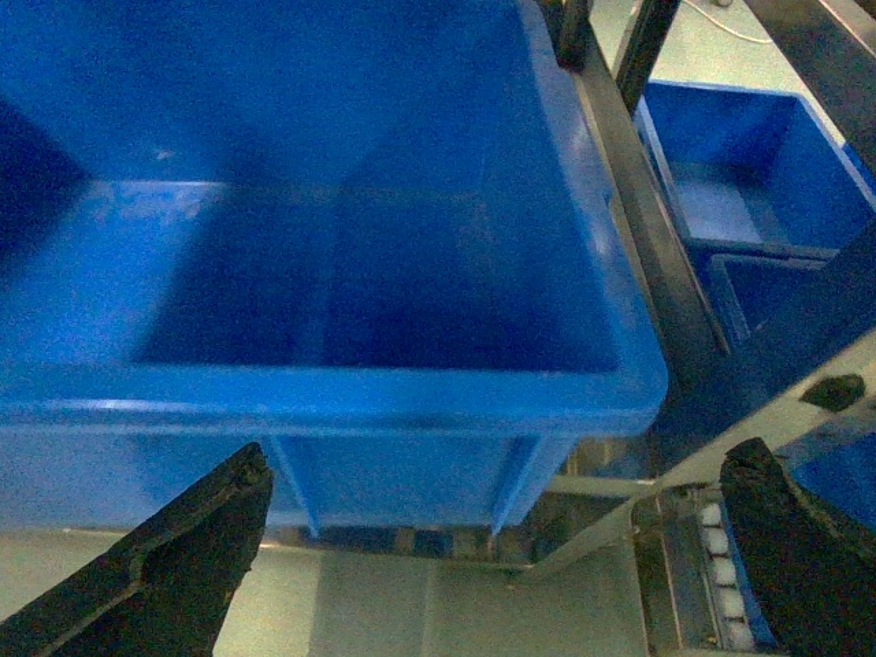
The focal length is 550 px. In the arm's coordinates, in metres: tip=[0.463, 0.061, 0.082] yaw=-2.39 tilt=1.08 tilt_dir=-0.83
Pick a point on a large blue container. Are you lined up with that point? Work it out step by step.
Large blue container: at (344, 400)
Where the gripper would land if lowered straight down: (454, 602)
Offset right in the image ≈ -0.040 m
Offset up in the image ≈ 0.038 m
Image right, in the arm's axes = (cos(yaw), sin(yaw)) = (cos(-2.39), sin(-2.39)) = (-0.731, -0.683)
Image up, in the arm's axes = (-sin(yaw), cos(yaw)) = (0.683, -0.731)
Move = offset right × image right + offset up × image up = -0.040 × (-0.731, -0.683) + 0.038 × (0.683, -0.731) = (0.055, 0.000) m
Target = tip + move = (0.463, 0.061) + (0.055, 0.000) = (0.518, 0.061) m
Length of the move = √(0.055² + 0.000²) = 0.055 m
Lined up (within 0.02 m)? 0.055 ≥ 0.02, so no
